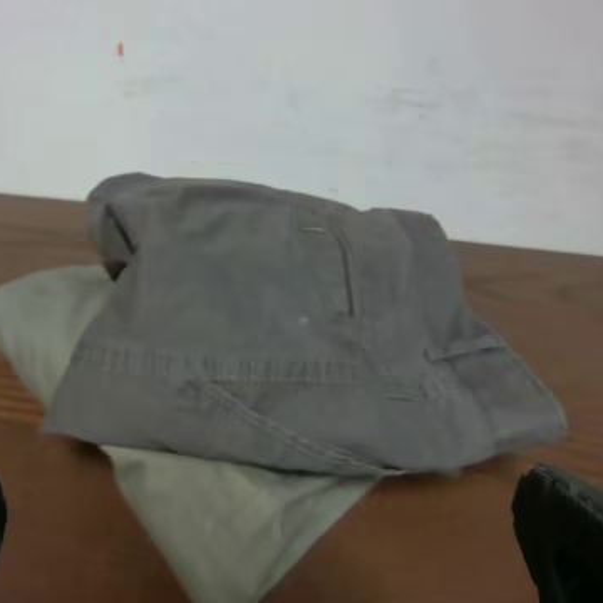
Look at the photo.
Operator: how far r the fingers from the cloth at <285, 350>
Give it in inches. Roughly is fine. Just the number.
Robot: 6
